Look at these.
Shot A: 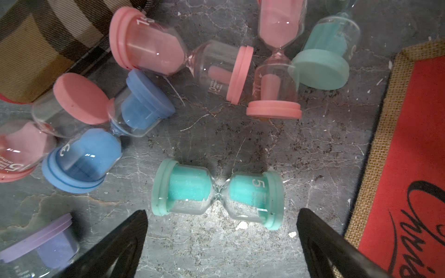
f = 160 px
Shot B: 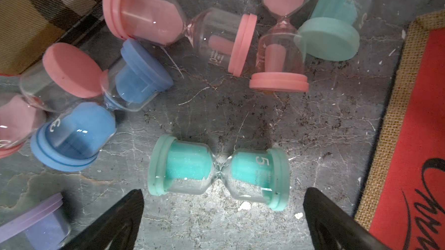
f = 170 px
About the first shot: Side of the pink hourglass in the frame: left.
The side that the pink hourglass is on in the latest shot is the left.
